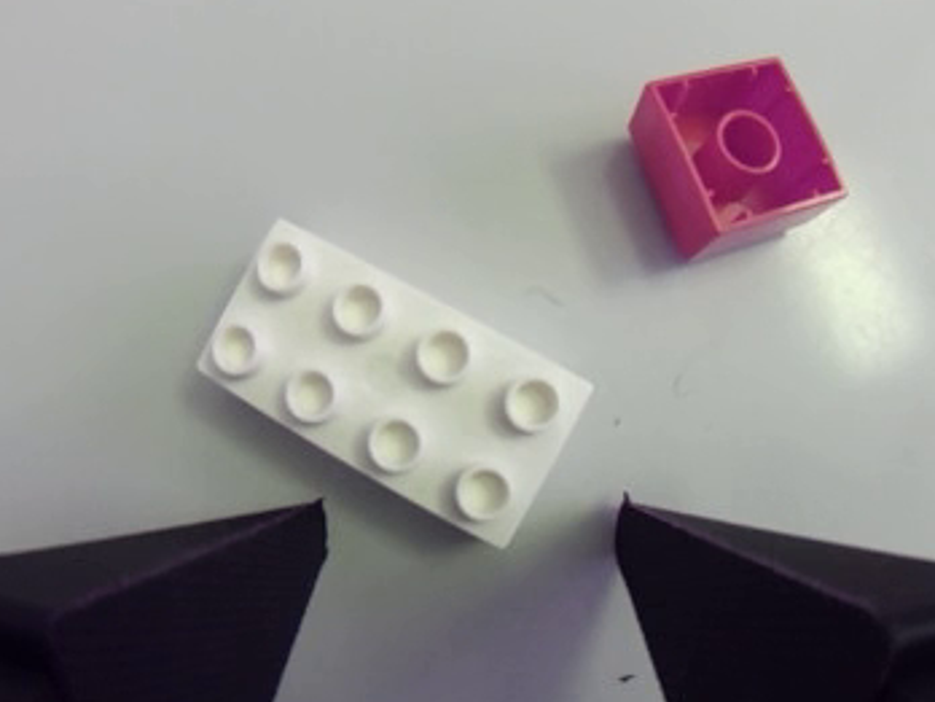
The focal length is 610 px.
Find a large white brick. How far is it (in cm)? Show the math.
Location: (396, 383)
Edges: (234, 294), (549, 469)
Size in the image = sqrt((549 - 234)^2 + (469 - 294)^2) = 360 px
Real size ≈ 6.2 cm
Distance = focal length * real size / size in the image = 610 * 6.2 / 360 = 10.5 cm
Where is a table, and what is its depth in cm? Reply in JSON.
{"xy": [12, 162], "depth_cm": 13.1}
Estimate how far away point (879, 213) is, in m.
0.117
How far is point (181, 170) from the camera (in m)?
0.126
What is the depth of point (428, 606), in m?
0.114
